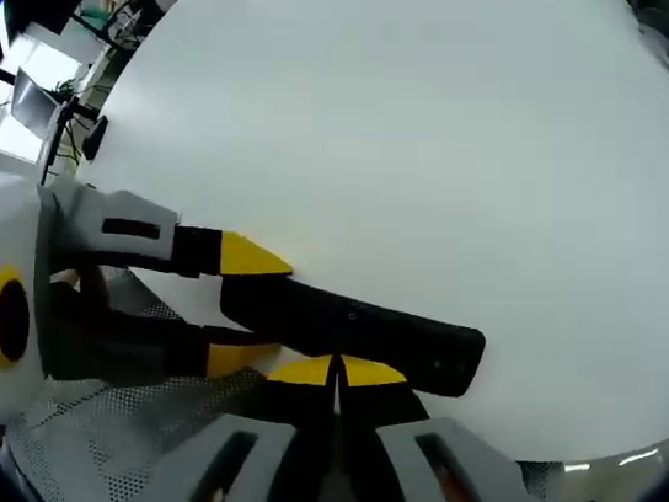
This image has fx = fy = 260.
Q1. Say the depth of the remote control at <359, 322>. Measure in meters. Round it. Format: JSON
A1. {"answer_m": 0.12}

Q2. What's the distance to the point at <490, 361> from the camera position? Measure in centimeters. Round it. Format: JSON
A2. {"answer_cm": 11}

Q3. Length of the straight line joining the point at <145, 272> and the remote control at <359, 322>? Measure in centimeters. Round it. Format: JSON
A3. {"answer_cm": 21}

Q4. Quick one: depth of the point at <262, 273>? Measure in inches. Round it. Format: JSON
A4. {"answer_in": 5}

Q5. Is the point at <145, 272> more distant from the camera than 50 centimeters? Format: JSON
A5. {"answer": false}

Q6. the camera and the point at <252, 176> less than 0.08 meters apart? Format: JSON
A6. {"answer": false}

